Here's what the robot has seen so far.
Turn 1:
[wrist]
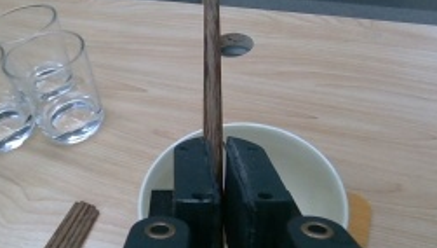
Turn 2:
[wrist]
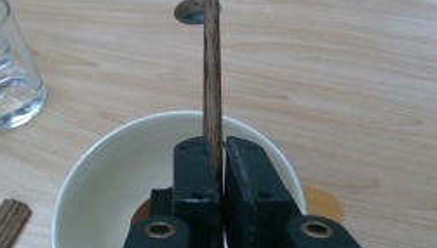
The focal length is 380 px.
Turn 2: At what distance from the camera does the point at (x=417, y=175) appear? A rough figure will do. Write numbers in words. Two hundred sixty-two millimetres.
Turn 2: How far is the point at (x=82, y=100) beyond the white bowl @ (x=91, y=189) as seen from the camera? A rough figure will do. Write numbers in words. One hundred twenty-one millimetres.
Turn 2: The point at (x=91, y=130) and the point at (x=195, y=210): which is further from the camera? The point at (x=91, y=130).
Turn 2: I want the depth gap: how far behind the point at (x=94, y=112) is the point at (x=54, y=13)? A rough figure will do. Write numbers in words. Ninety-eight millimetres.
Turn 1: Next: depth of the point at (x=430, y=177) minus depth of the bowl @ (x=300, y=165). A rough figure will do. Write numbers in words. Fifty-four millimetres.
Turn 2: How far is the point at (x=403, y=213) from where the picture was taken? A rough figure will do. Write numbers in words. Two hundred forty-five millimetres.
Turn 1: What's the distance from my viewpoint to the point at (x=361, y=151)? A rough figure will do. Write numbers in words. Three hundred thirty millimetres.
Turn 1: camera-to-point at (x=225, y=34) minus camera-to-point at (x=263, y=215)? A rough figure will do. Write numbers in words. Three hundred ninety-eight millimetres.
